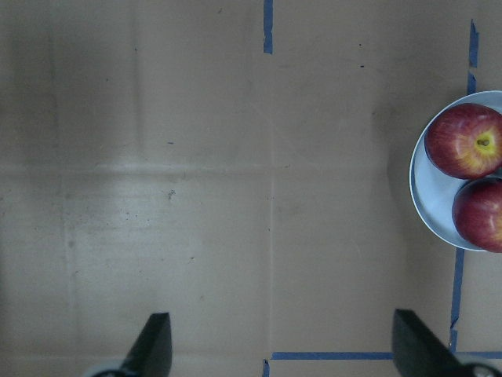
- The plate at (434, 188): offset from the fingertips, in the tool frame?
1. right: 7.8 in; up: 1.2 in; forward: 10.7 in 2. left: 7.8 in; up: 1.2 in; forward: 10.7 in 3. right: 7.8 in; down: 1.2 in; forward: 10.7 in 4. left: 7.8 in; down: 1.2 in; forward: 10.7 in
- 1. right: 7.8 in; up: 1.2 in; forward: 10.7 in
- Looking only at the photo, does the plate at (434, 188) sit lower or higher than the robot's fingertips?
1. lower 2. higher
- 2. higher
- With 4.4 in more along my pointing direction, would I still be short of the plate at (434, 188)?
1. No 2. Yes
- 2. Yes
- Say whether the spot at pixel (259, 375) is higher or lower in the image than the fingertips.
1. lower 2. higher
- 1. lower
